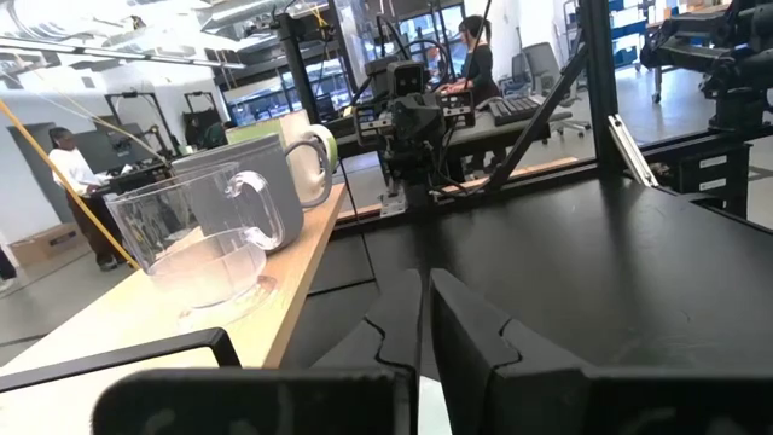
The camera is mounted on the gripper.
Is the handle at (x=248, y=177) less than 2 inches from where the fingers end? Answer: nope
